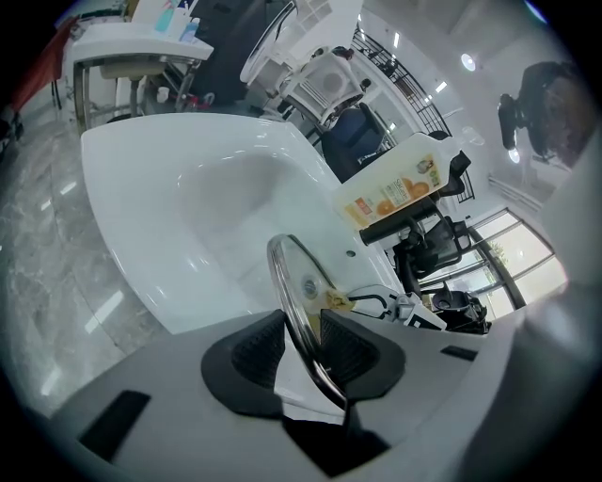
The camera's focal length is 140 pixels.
> Report the depth value at the point at (369, 267). [cm] Roughly is fine.
The range from the camera to the point at (369, 267) is 31 cm.
> Measure the point at (428, 239) to the point at (402, 168), straight line. [cm] Roughly is fine.
The distance of the point at (428, 239) from the point at (402, 168) is about 143 cm.
> Can you tell me which is farther away, the point at (300, 121) or the point at (402, 168)?
Of the point at (300, 121) and the point at (402, 168), the camera is farther from the point at (300, 121).
